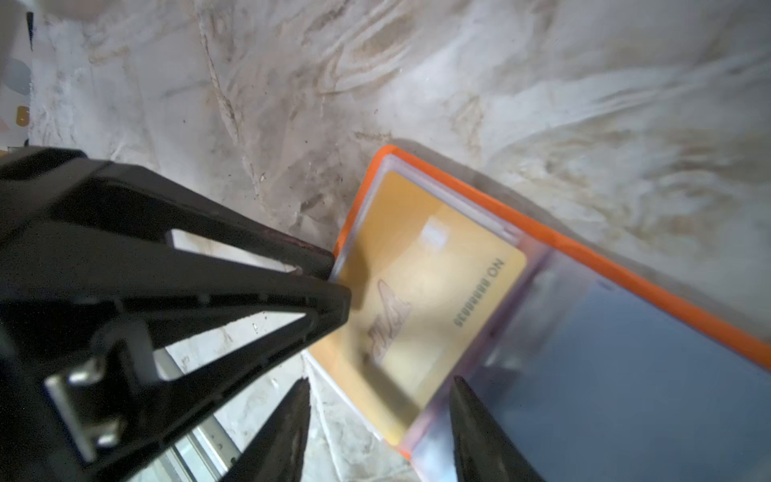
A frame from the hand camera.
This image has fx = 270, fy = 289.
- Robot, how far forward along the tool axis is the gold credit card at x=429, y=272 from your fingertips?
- approx. 1.7 cm
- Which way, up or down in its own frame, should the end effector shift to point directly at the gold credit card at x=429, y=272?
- up
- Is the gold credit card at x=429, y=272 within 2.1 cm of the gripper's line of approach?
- no
